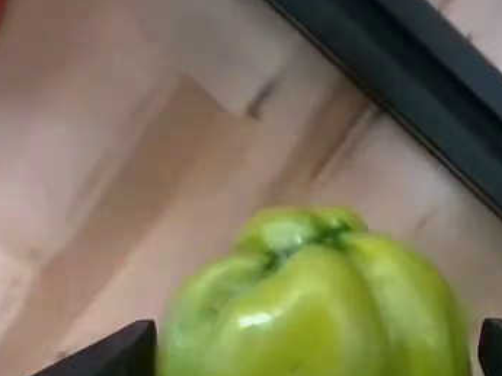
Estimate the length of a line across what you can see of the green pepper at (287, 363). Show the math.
Actual span ~ 6.5 cm
Edge pixels: (157, 363), (470, 363)
Apparent span = 470 - 157 = 313 px
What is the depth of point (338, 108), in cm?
12.3
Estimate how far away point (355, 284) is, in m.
0.091
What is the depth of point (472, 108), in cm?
11.2
